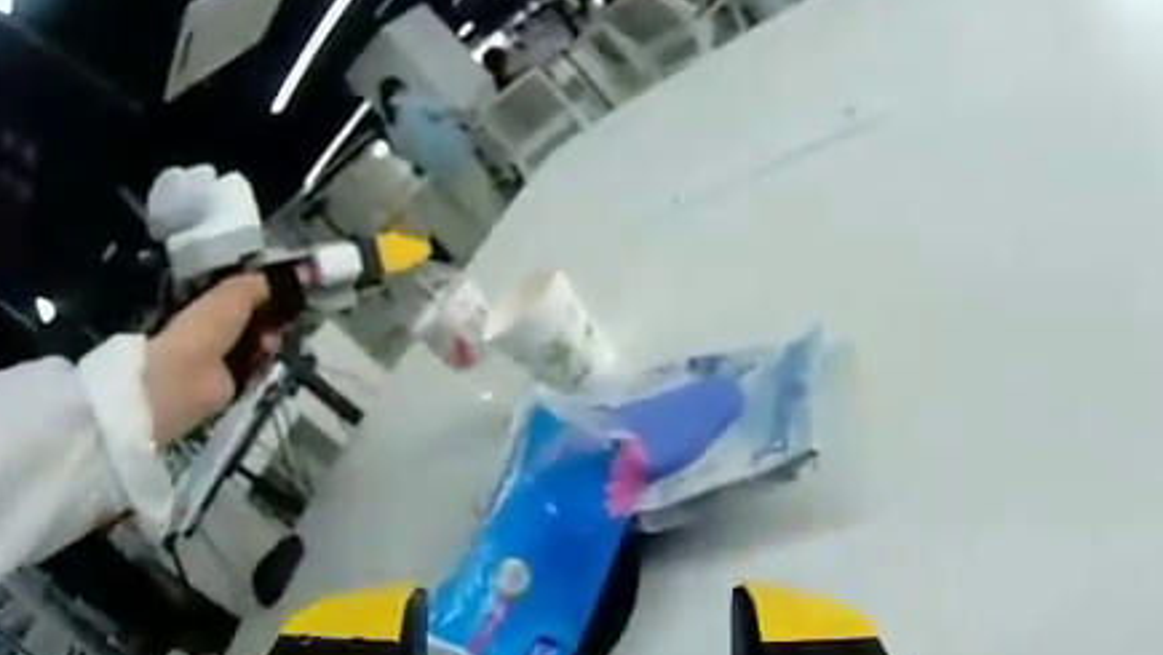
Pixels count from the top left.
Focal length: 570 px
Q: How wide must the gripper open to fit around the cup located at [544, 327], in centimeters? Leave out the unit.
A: 5.6
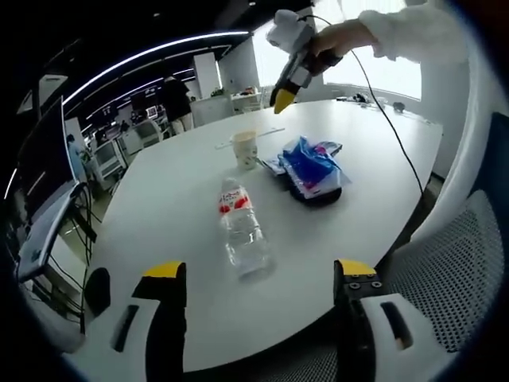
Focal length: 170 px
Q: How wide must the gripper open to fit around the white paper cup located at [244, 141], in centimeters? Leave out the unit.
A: 5.5
